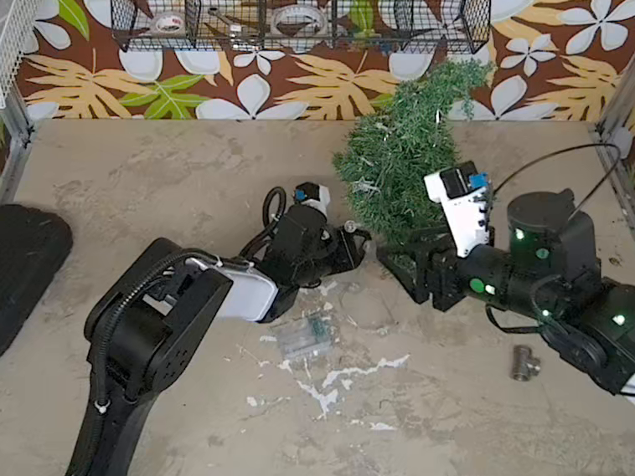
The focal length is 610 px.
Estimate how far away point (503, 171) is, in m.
1.171
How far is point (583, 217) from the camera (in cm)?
52.8
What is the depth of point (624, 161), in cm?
123.7
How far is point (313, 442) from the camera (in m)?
0.850
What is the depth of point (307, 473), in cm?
83.1
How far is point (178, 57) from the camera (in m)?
1.156
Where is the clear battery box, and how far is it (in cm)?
(314, 335), 94.3 cm
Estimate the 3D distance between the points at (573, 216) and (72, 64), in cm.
93.5
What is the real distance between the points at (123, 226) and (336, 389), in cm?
46.5
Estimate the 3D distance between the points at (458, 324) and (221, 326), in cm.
49.4
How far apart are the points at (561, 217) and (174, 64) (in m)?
0.814
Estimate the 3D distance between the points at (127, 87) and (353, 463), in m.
0.794
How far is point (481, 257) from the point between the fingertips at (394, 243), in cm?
12.2
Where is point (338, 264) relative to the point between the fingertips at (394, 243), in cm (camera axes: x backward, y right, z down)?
-20.1, -4.8, 5.0
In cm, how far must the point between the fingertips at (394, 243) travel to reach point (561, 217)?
22.3
